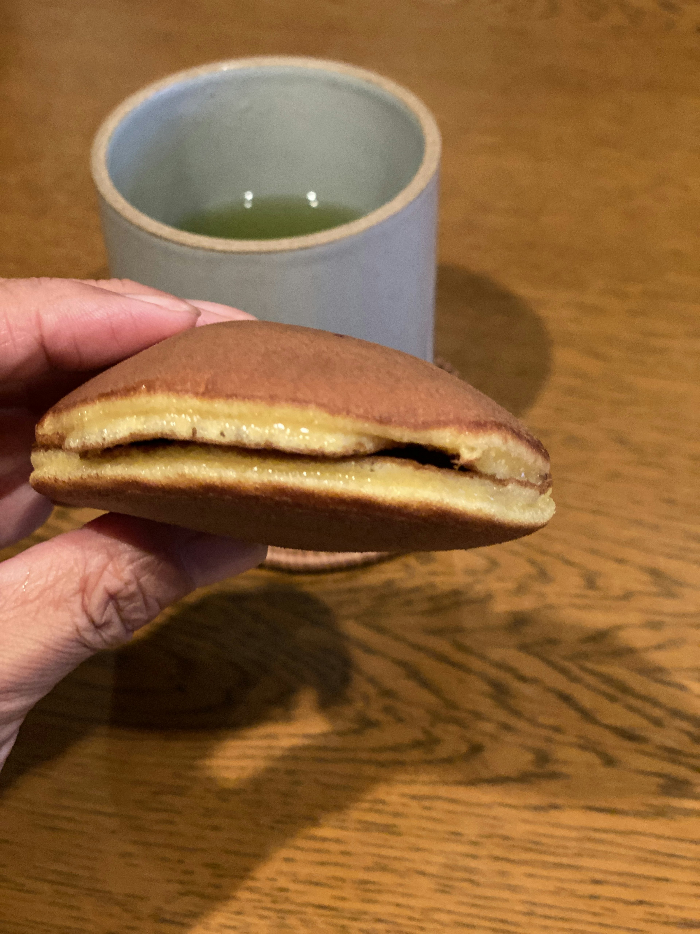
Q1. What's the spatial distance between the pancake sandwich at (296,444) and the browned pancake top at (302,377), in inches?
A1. Around 0.5 inches.

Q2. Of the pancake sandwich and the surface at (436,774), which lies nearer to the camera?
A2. Pretty sure it's the pancake sandwich.

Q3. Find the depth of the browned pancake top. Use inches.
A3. I'd estimate 8.5 inches.

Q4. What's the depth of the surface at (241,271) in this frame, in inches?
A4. 11.3 inches from the camera.

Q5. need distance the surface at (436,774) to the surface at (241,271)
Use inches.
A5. Roughly 5.2 inches in a straight line.

